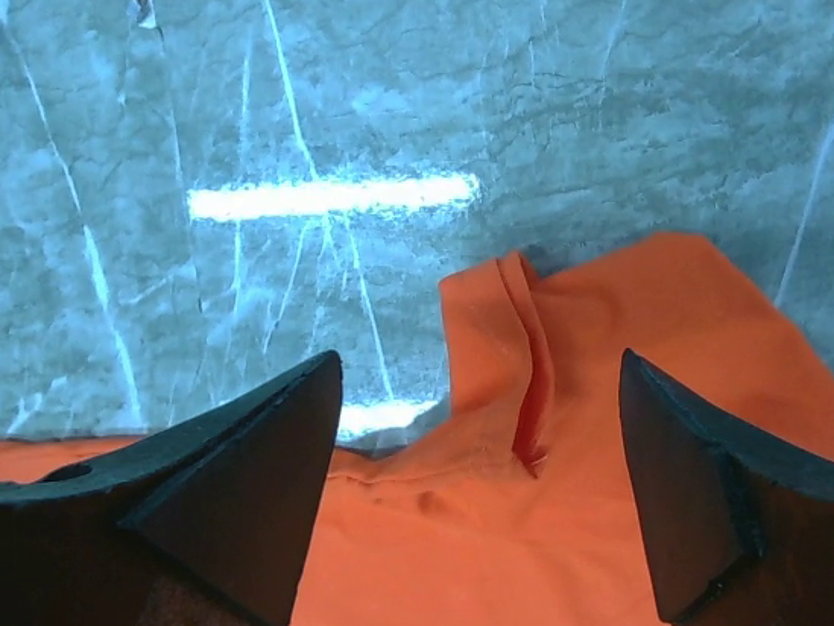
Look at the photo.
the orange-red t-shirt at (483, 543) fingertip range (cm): 12
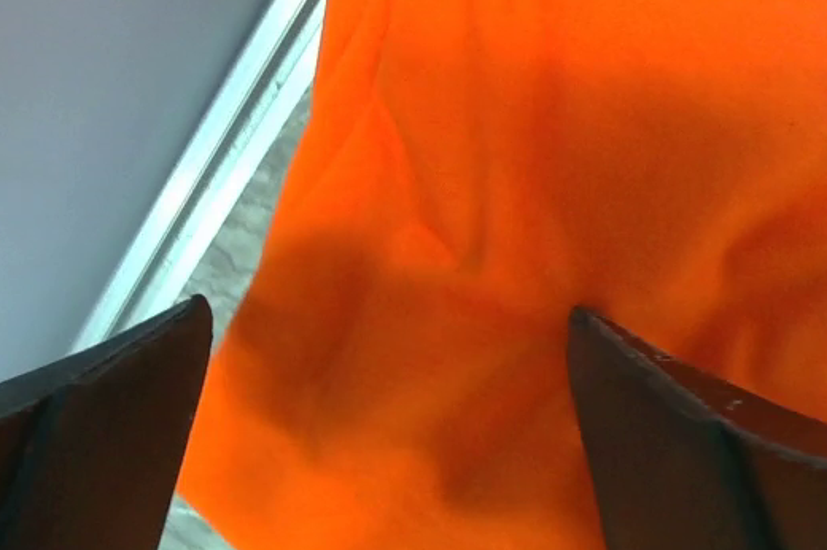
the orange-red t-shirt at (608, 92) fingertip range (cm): 7
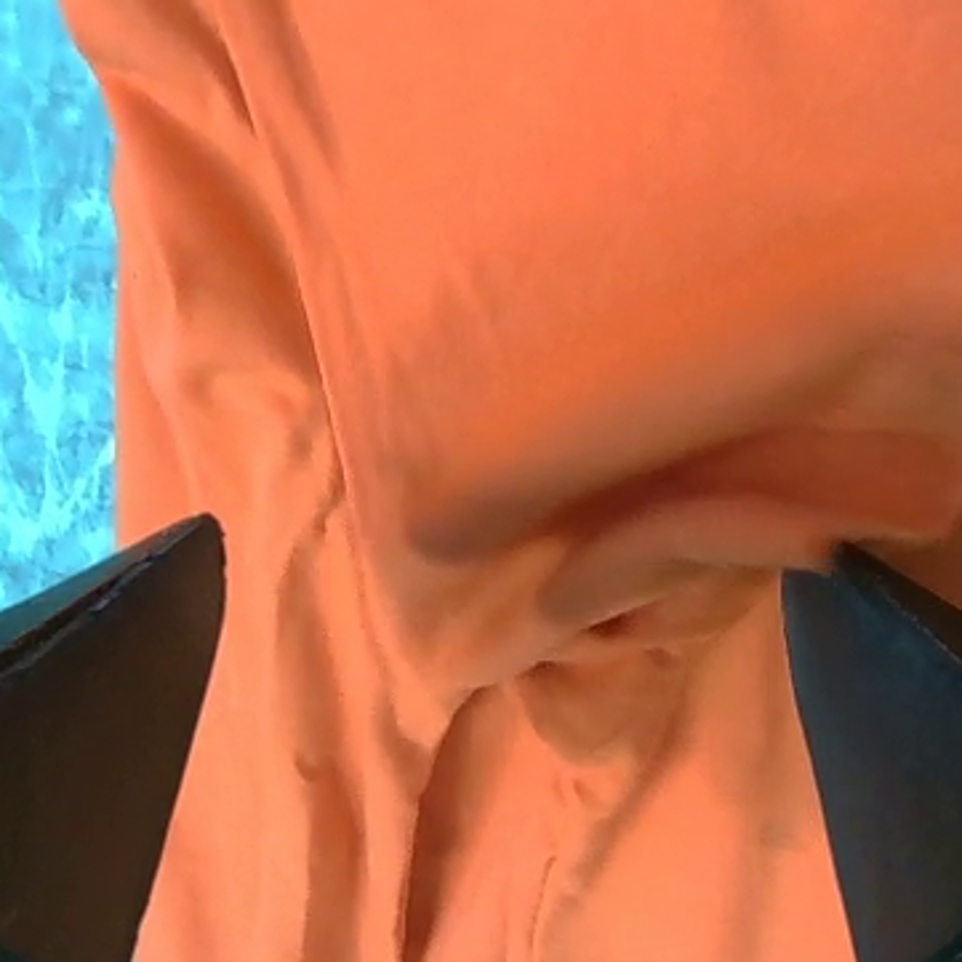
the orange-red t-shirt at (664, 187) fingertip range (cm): 5
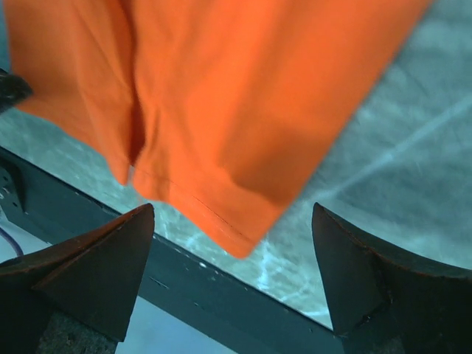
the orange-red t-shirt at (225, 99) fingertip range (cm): 6
